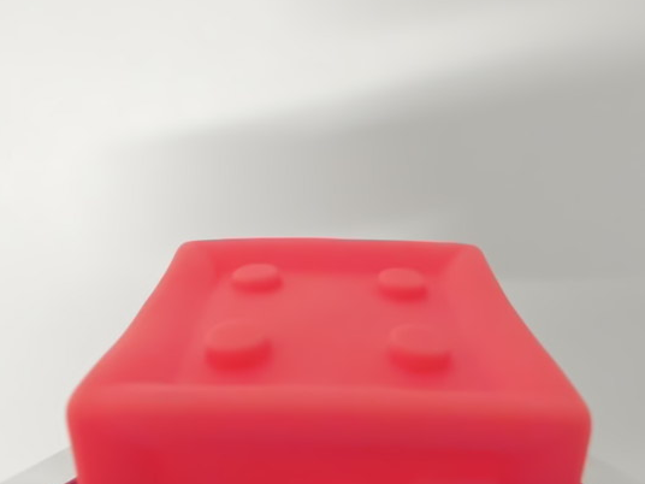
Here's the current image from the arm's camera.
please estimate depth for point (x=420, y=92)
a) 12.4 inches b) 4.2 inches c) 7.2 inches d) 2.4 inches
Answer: c)
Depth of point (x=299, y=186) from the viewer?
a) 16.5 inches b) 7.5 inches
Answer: b)
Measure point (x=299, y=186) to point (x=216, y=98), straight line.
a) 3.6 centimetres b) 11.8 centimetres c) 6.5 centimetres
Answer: a)
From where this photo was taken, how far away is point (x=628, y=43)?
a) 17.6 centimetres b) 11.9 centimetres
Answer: a)
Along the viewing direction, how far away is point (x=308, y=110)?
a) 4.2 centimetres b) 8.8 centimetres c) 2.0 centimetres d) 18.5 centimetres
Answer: d)
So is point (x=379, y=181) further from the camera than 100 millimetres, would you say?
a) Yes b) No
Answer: a)
